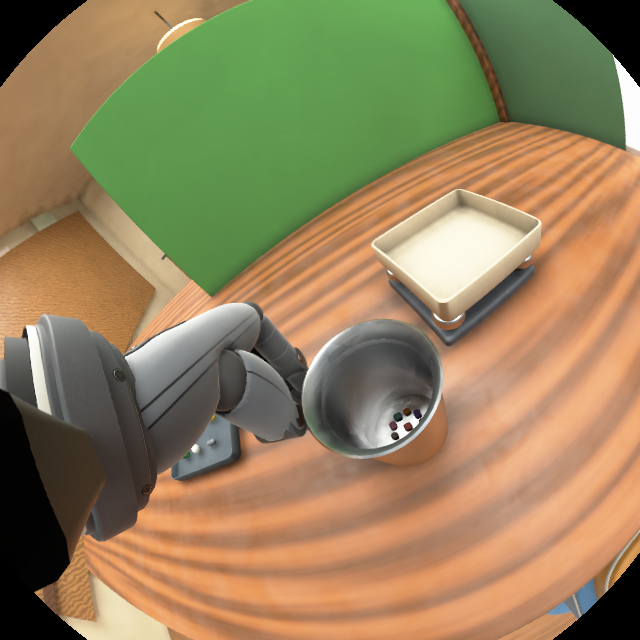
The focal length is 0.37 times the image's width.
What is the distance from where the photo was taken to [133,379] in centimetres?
4.8

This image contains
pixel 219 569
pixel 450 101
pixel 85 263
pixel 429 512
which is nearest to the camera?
pixel 429 512

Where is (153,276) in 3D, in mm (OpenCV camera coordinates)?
(-2753, -719, 3230)

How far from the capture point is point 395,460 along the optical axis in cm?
11.4

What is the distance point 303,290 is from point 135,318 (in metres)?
3.04

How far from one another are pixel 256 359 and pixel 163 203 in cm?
55.5

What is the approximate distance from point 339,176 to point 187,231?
39.4 cm

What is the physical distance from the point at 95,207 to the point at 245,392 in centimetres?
443.7

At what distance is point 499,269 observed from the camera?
0.517 ft

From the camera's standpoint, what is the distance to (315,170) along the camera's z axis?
1.603ft

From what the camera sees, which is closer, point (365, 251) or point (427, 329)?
point (427, 329)

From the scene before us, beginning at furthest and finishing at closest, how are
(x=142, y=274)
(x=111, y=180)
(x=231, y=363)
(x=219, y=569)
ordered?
(x=142, y=274) → (x=111, y=180) → (x=219, y=569) → (x=231, y=363)

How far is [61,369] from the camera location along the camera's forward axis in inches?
1.02

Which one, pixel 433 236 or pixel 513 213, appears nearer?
pixel 513 213

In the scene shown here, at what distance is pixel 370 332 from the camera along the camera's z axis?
13.0cm

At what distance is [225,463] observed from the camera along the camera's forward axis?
23.8cm

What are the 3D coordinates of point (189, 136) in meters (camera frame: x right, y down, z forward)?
(-0.284, -0.399, 0.354)

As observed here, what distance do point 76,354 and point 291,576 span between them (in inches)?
9.76

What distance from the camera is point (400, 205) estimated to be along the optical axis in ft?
1.30

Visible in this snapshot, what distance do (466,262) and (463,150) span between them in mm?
493

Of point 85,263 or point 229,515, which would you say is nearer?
point 229,515

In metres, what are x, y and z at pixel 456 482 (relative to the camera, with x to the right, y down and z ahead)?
(0.102, 0.121, 0.128)

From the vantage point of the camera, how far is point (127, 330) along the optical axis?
7.096ft
